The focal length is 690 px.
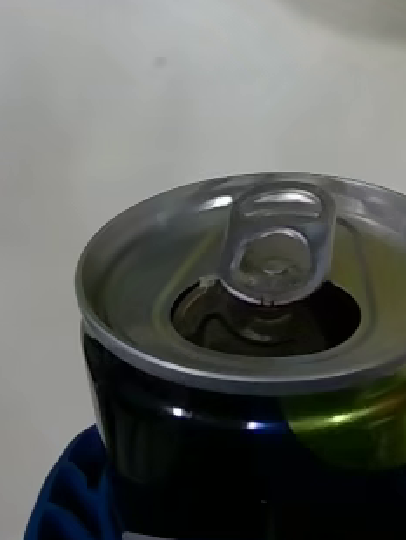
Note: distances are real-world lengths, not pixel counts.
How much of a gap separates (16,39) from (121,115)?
9.3cm

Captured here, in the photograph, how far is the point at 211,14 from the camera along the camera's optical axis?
0.37 meters

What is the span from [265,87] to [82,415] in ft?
0.66

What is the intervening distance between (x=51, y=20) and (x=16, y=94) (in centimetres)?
5.0

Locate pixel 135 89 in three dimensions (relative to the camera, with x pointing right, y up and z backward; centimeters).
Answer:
(-3.8, 10.3, -38.8)

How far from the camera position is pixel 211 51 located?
0.37 metres

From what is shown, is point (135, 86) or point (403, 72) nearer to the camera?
point (403, 72)

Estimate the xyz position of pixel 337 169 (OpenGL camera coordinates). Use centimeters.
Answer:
(6.8, 5.1, -33.9)

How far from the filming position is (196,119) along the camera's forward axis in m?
0.37

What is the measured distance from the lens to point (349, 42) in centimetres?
34.2

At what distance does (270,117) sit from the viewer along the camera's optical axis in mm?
355

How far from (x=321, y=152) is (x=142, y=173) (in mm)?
101

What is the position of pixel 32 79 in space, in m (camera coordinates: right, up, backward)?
(-0.103, 0.115, -0.415)

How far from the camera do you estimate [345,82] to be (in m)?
0.34

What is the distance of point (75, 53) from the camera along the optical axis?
0.41 m

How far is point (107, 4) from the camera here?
15.74 inches

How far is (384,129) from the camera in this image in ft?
1.09

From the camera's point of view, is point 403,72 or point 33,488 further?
point 33,488

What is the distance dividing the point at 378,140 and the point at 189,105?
10.7cm

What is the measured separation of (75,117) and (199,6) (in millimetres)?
96
